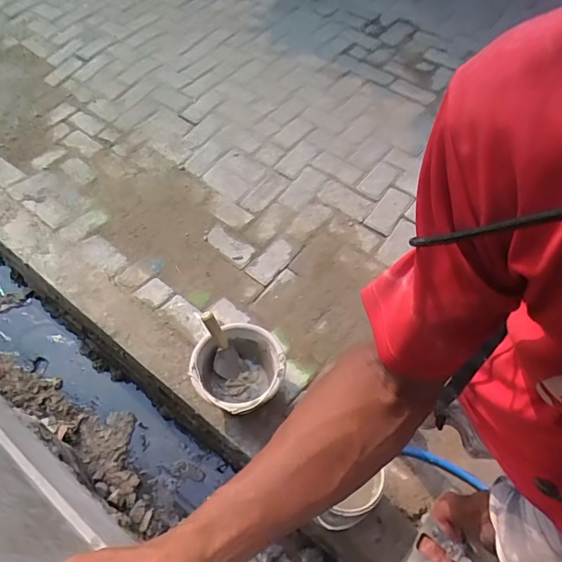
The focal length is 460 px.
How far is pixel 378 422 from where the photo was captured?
0.385 metres

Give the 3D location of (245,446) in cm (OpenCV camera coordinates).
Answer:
(-9.4, 43.3, 121.2)

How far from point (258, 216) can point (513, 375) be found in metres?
1.240

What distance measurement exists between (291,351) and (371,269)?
0.399 m

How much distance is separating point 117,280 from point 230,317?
386 millimetres

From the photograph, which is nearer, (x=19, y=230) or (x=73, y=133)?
(x=19, y=230)

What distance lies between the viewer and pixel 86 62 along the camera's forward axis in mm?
1906

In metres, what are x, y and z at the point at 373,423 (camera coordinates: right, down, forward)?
(0.077, 0.118, 0.383)

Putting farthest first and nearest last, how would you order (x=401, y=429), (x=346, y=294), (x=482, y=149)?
(x=346, y=294) > (x=401, y=429) > (x=482, y=149)

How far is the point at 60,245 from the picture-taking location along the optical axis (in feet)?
5.037

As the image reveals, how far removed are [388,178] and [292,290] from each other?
553mm

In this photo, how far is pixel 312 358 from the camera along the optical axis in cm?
136.2

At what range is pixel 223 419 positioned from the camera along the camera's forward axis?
49.46 inches

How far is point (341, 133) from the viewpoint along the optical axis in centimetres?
178.3

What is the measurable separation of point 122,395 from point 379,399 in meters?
1.401

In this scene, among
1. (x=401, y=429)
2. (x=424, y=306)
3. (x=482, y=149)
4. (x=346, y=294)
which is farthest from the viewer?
(x=346, y=294)

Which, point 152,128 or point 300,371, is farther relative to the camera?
point 152,128

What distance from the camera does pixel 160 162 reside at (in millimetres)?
1750

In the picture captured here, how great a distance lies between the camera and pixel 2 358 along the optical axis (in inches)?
64.94

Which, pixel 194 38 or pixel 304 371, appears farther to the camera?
pixel 194 38

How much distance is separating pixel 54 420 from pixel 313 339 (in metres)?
0.911

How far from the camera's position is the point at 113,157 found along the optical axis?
175.7cm

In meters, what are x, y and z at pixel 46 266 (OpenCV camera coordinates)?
(-0.760, -0.047, 1.498)
